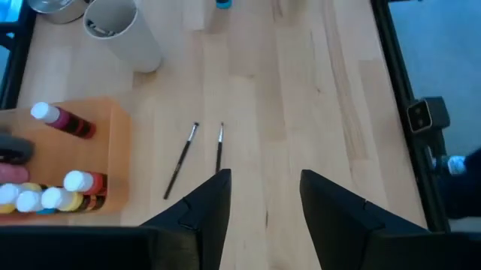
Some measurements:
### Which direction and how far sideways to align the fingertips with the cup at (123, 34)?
18.4 centimeters left.

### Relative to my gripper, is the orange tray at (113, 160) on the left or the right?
Left.

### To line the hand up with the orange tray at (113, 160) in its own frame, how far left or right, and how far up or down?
20.7 centimeters left / 10.3 centimeters down.

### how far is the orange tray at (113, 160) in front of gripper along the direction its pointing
23.5 centimeters.

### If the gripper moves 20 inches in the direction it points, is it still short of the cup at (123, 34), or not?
No.

